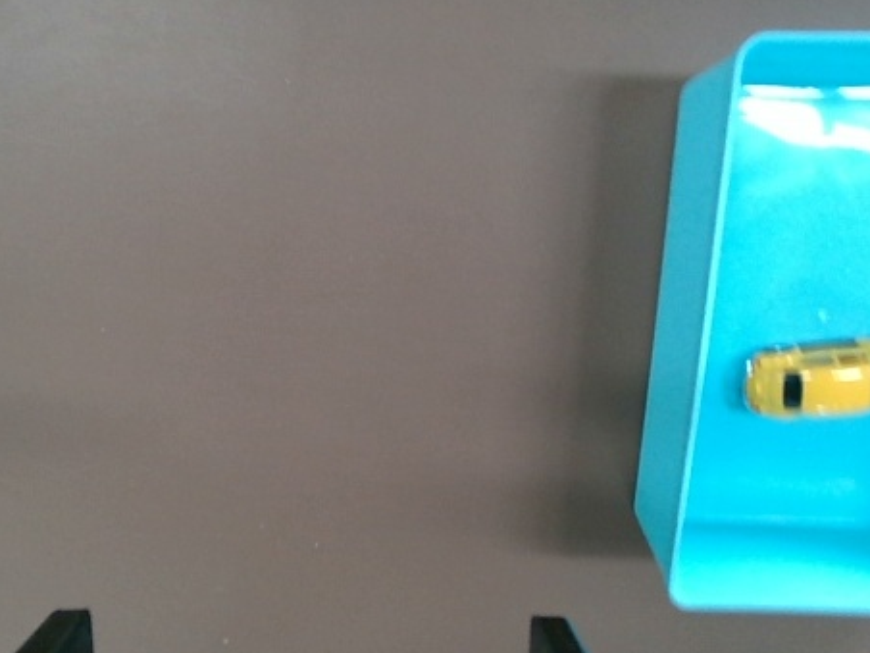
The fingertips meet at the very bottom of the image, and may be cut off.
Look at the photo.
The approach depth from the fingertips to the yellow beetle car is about 307 mm.
